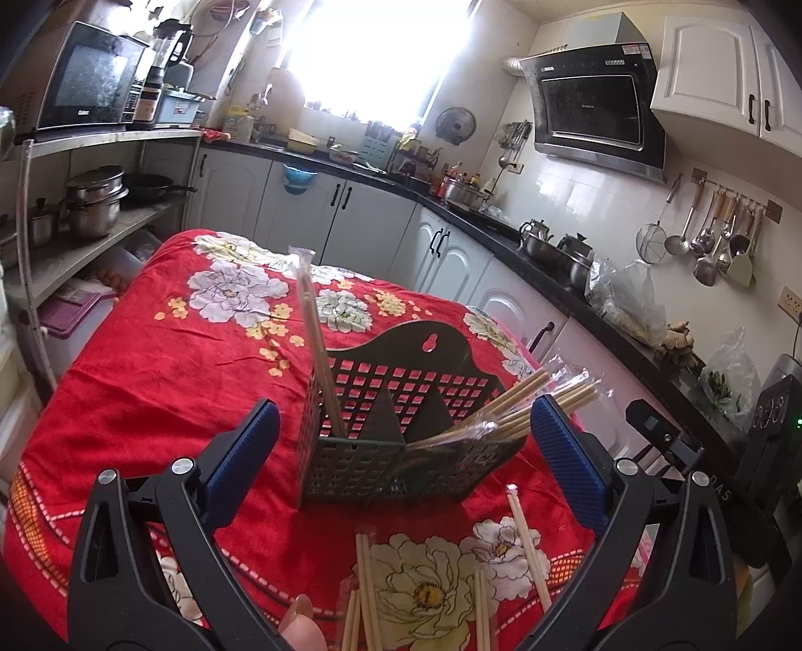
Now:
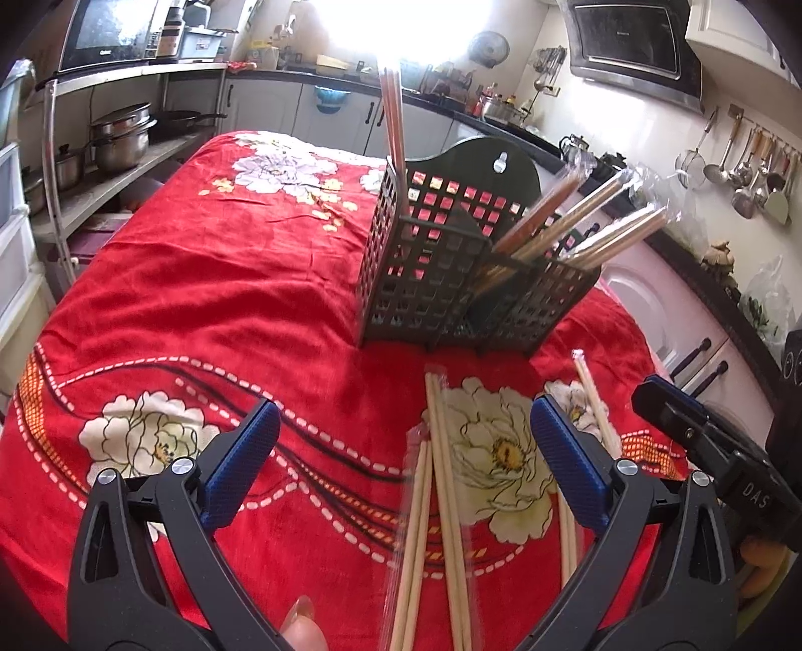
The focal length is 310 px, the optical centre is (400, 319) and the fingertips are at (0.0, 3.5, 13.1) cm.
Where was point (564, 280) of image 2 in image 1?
[486, 454]
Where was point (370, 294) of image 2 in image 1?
[306, 467]
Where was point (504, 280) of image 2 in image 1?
[426, 460]
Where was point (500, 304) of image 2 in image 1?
[425, 475]
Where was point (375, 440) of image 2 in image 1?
[313, 590]
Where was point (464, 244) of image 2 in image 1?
[382, 449]
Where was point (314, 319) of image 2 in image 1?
[258, 484]
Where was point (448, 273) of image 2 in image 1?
[370, 465]
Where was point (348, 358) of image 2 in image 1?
[289, 522]
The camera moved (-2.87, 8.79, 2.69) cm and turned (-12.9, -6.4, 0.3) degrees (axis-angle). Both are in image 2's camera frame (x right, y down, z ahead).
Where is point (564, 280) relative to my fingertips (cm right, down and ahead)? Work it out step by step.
In image 1: (486, 454)
Lens distortion: too large to triangulate
Depth by eye ≈ 21.8 cm
Right of the camera ≈ 12.9 cm
Down from the camera ≈ -3.1 cm
Offset = (right, down, depth) - fingertips = (12.9, -3.1, 21.8) - (0.0, 3.5, 13.1) = (12.9, -6.6, 8.7) cm
Between the fingers? no
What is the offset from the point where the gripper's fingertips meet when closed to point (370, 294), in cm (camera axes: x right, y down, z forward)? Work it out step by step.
In image 1: (306, 467)
Lens distortion: too large to triangulate
Depth by eye ≈ 20.3 cm
Right of the camera = (x - centre x) * depth / focal length = (370 - 400) * 20.3 / 310 = -2.0 cm
Down from the camera = (y - centre y) * depth / focal length = (294 - 319) * 20.3 / 310 = -1.6 cm
Offset = (right, down, depth) - fingertips = (-2.0, -1.6, 20.3) - (0.0, 3.5, 13.1) = (-2.0, -5.1, 7.2) cm
Between the fingers? no
